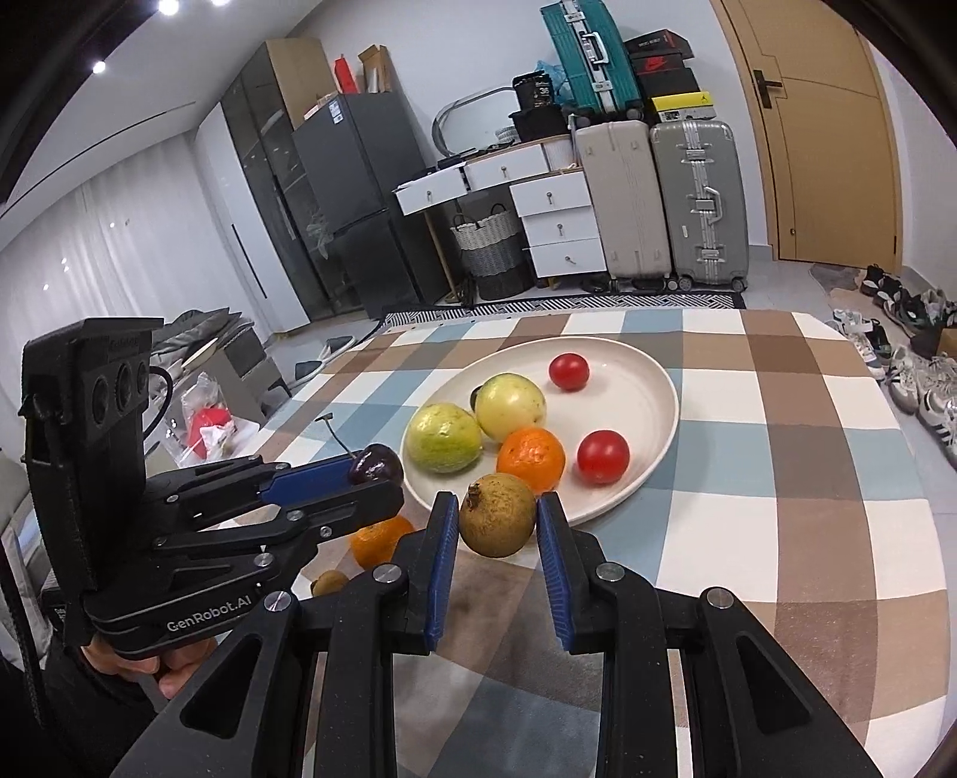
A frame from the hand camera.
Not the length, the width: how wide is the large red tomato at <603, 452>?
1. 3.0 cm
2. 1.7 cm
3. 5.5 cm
1

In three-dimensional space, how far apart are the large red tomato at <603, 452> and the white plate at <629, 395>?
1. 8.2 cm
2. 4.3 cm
1

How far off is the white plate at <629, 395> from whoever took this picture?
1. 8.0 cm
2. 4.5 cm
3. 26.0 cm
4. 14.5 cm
3

